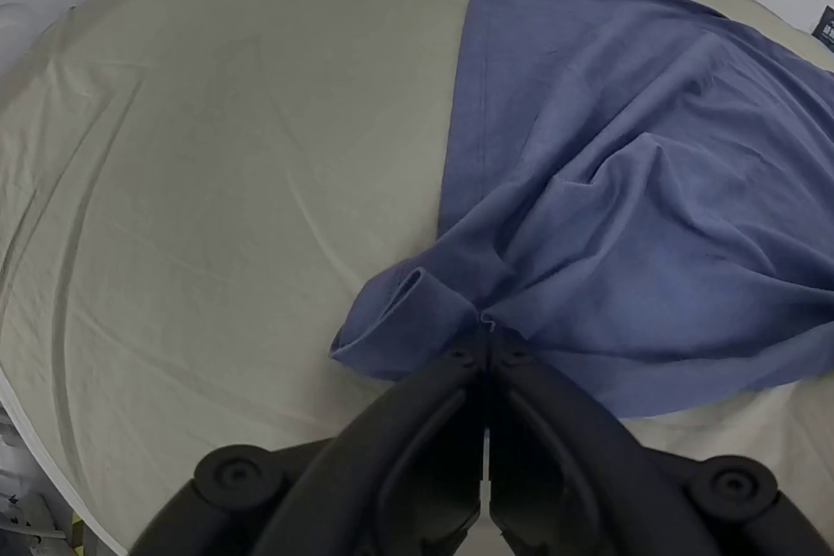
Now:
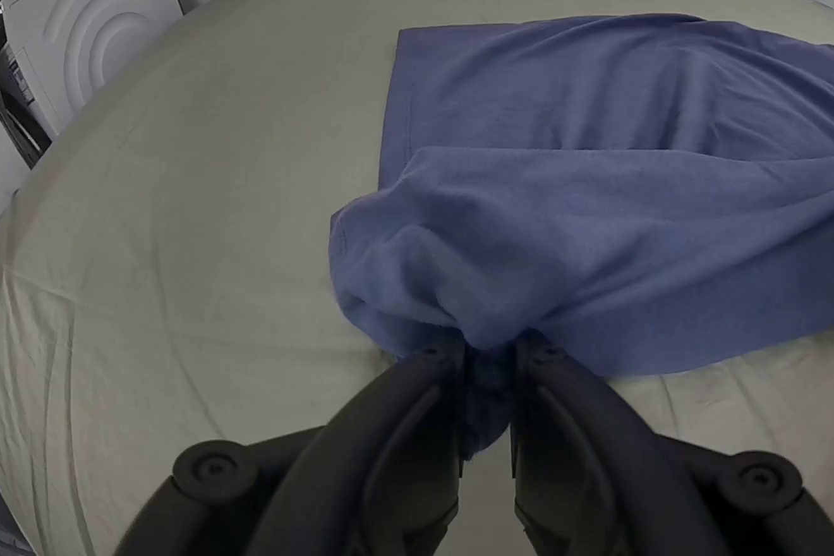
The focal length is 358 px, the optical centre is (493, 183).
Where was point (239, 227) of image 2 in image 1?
[342, 31]
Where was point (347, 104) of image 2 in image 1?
out of view
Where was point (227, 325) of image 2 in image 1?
[321, 81]
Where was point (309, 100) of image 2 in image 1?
out of view
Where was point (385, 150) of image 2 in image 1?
[470, 14]
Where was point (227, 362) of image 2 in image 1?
[314, 101]
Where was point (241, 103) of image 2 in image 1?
out of view
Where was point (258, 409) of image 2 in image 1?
[336, 131]
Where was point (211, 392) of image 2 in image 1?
[291, 118]
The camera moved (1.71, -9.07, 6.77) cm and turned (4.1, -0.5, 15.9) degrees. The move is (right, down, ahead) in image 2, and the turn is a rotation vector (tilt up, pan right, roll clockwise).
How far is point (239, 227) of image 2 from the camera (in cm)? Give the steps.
In image 1: (342, 31)
Lens distortion: too large to triangulate
Depth ~ 18.4 cm
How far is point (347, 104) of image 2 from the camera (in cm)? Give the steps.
In image 1: out of view, so can't triangulate
Depth ~ 26.8 cm
